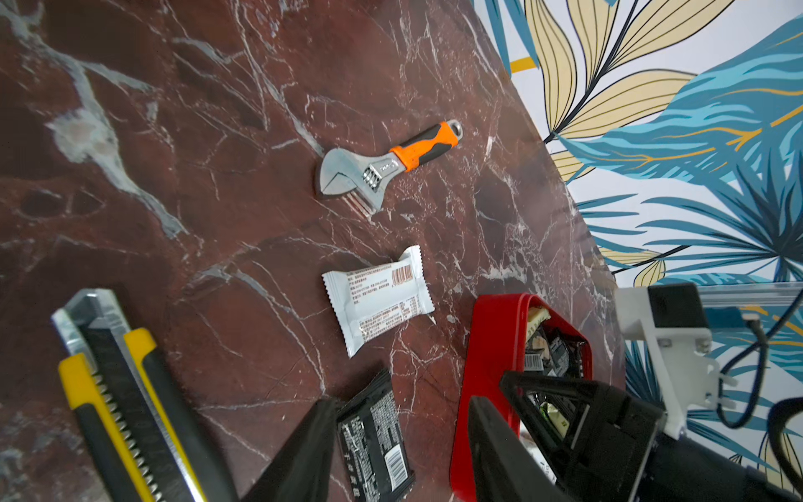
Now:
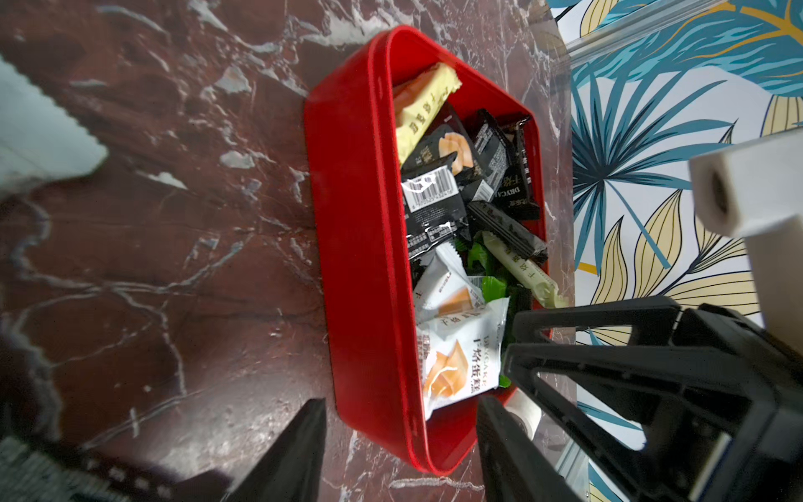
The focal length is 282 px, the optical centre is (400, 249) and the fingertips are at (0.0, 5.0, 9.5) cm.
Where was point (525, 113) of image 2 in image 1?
[583, 338]
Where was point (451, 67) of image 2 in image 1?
[547, 309]
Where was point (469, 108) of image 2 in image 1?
[548, 325]
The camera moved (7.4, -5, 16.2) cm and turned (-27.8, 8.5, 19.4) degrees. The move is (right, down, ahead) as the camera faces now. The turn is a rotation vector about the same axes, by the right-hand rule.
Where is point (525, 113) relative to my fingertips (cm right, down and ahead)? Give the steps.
Same point in image 1: (583, 338)
Lens distortion: small, but non-square pixels can throw off triangulation
Depth ≈ 22.5 cm
Right of the camera ≈ 10.0 cm
Down from the camera ≈ -10.2 cm
From the fingertips = (right, down, depth) - fingertips = (10.0, -10.2, 22.5) - (0.0, 5.0, 9.5) = (10.0, -15.2, 13.0) cm
Between the fingers? no
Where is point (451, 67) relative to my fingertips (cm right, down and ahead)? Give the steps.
Same point in image 1: (547, 309)
Lens distortion: small, but non-square pixels can throw off triangulation
Depth ≈ 14.8 cm
Right of the camera ≈ 2.7 cm
Down from the camera ≈ -9.0 cm
From the fingertips = (right, down, depth) - fingertips = (2.7, -9.0, 14.8) - (0.0, 5.0, 9.5) = (2.7, -14.0, 5.3) cm
Between the fingers? no
